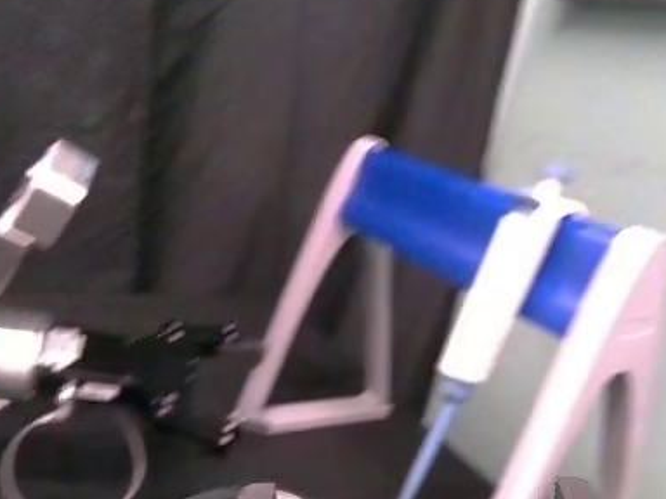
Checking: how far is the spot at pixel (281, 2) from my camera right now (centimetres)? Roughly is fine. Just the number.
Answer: 87
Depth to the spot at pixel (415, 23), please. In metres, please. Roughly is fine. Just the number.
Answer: 0.94
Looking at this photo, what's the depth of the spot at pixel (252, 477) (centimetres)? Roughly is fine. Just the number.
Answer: 56
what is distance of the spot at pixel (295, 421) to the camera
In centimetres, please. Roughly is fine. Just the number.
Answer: 64
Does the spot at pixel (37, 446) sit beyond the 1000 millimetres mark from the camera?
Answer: No
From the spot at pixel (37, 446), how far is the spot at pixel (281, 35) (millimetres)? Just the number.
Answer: 573
